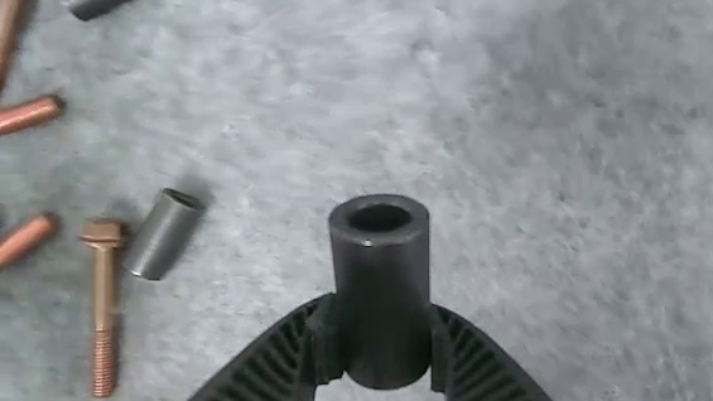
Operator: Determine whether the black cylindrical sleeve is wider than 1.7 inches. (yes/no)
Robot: No.
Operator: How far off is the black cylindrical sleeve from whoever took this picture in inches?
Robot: ~4 inches.
